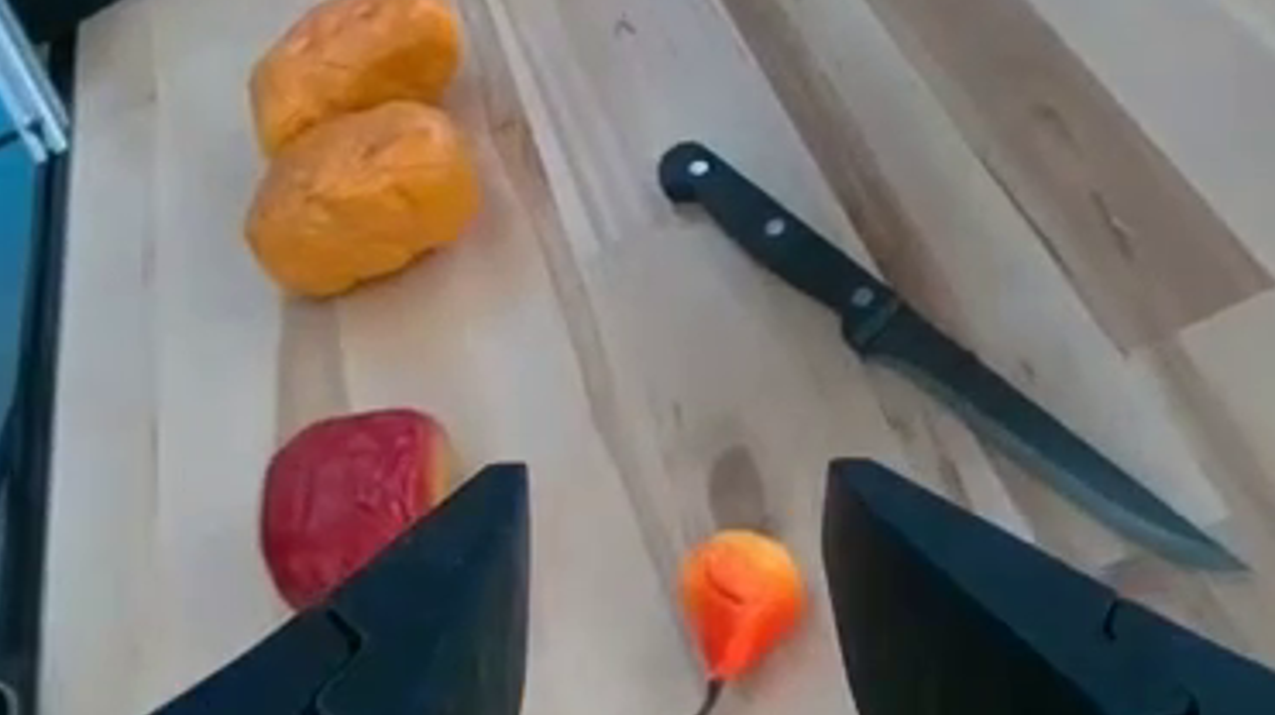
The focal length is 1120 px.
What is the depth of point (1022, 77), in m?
0.358
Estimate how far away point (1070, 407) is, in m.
0.295
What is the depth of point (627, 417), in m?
0.347
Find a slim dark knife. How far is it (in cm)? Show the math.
Location: (891, 338)
Edge pixels: (664, 157), (1196, 570)
Apparent span = √((1196 - 664)² + (570 - 157)²) = 673 px
Actual span ≈ 20.3 cm
Depth = focal length × actual span / apparent span = 1120 × 20.3 / 673 = 33.8 cm
